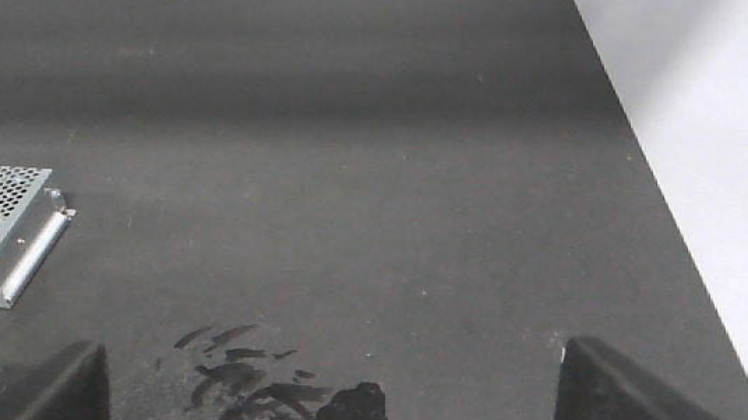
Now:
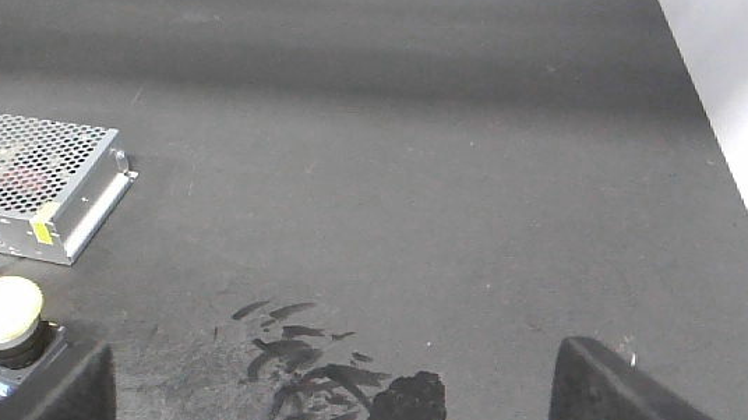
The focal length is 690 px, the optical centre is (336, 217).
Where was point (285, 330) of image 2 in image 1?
[228, 354]
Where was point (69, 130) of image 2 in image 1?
[2, 173]
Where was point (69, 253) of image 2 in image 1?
[7, 296]
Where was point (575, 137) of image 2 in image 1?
[503, 143]
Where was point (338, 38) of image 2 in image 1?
[272, 63]
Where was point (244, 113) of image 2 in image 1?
[181, 143]
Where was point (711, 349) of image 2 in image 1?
[636, 336]
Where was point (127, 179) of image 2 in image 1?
[65, 217]
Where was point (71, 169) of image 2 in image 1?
[6, 212]
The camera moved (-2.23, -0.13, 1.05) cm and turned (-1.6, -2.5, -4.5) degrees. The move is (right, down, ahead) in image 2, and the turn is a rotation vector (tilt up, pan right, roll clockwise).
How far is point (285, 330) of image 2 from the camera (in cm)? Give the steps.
In image 1: (228, 354)
Lens distortion: small
Corrected for the turn = (228, 354) rotated by (1.6, 2.5, 4.5) degrees = (250, 326)
Disparity in x = 250 - 285 = -35 px
Pixels from centre = 250 - 336 = -86 px
Depth = (focal length * move right - pixels from centre * move ahead) / disparity = (690 * (-2.23) - (-86) * 1.05) / (-35) = (-1538.7 - (-90.3)) / (-35) = -1448.4 / (-35) = 41.4 cm
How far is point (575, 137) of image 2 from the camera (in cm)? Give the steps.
In image 1: (503, 143)
Lens distortion: small
Corrected for the turn = (503, 143) rotated by (1.6, 2.5, 4.5) degrees = (542, 137)
Disparity in x = 542 - 575 = -33 px
Pixels from centre = 542 - 336 = 206 px
Depth = (focal length * move right - pixels from centre * move ahead) / disparity = (690 * (-2.23) - 206 * 1.05) / (-33) = (-1538.7 - 216.3) / (-33) = -1755 / (-33) = 53.2 cm
